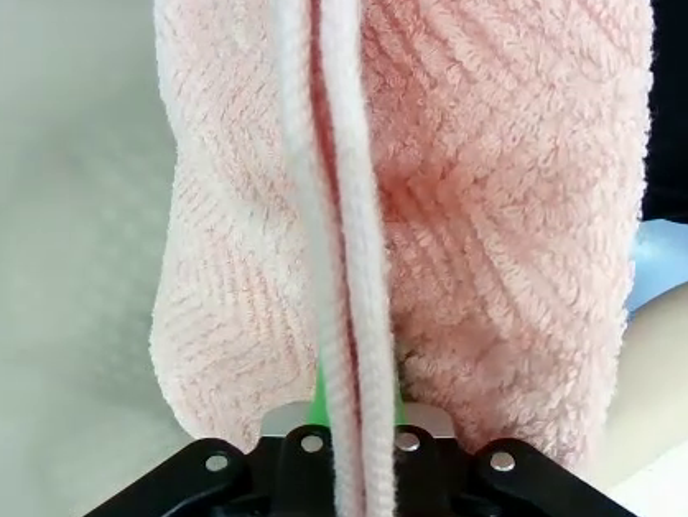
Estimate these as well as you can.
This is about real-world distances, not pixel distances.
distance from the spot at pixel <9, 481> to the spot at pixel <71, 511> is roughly 2.8 in
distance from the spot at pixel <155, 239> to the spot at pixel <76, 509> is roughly 11.4 in
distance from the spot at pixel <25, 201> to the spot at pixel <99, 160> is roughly 2.7 in
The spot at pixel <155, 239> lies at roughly 19.2 in from the camera.
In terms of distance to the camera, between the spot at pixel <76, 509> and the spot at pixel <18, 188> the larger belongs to the spot at pixel <76, 509>.
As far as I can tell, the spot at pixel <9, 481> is 18.8 in from the camera.
